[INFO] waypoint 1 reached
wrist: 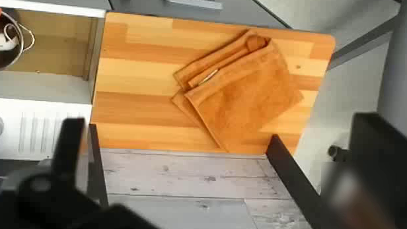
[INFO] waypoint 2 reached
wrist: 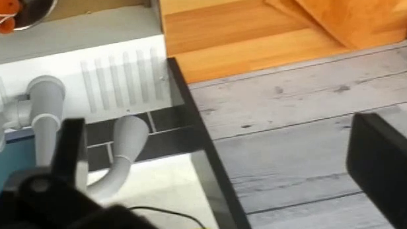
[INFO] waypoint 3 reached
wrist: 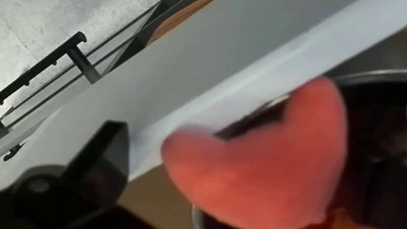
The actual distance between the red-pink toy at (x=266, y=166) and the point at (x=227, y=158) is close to 1.0 centimeters.
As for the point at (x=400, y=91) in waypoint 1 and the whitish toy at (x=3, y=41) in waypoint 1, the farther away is the point at (x=400, y=91) in waypoint 1.
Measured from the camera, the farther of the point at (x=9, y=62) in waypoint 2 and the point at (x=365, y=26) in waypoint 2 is the point at (x=365, y=26) in waypoint 2.
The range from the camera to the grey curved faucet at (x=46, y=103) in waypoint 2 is 56.0 centimeters.
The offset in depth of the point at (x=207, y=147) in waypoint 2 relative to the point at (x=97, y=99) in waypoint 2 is -13.8 centimeters.
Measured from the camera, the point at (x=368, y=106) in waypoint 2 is 60.5 centimeters away.
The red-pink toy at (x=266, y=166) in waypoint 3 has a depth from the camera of 13.3 centimeters.
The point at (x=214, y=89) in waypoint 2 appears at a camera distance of 65.3 centimeters.
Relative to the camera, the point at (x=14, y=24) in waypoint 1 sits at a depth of 73.9 centimeters.
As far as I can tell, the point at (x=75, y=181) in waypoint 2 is 11.3 centimeters from the camera.
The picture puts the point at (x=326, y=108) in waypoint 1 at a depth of 162.9 centimeters.
